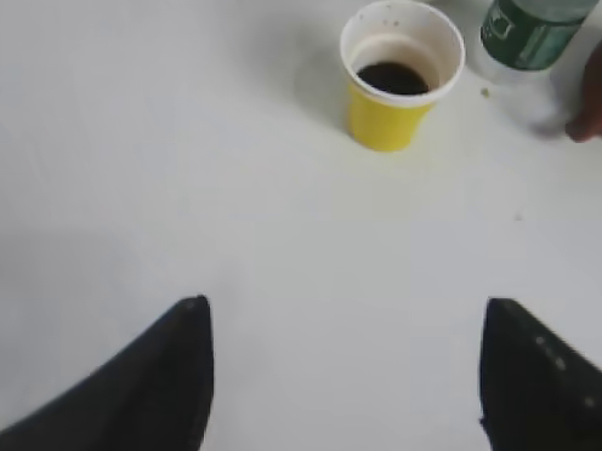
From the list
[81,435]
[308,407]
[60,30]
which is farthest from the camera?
[60,30]

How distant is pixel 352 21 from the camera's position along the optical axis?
33.2cm

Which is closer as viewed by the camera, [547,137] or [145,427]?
[145,427]

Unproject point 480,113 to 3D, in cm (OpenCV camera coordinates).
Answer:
(12.4, -7.8, 40.4)

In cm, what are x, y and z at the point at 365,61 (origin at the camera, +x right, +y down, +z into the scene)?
(4.0, -10.1, 35.8)

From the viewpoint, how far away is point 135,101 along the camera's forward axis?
400 millimetres

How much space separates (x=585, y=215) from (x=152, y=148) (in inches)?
11.07

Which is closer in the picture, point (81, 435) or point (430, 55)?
point (81, 435)

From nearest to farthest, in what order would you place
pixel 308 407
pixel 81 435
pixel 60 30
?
pixel 81 435 < pixel 308 407 < pixel 60 30

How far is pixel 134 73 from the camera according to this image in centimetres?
40.9

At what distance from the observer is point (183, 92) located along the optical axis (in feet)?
1.325

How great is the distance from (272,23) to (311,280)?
195 mm

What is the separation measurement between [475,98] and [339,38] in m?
0.107

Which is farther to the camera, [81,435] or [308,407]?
[308,407]

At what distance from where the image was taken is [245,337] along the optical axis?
34.4cm

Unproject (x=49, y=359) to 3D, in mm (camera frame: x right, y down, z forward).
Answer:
(-135, 72, 339)

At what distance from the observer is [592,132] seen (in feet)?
1.203

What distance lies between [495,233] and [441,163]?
5.8 cm

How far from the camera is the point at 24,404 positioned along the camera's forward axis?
1.084ft

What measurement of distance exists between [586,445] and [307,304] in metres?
0.276

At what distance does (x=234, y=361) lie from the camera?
0.340m

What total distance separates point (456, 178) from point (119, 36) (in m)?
0.253

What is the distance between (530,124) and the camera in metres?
0.402
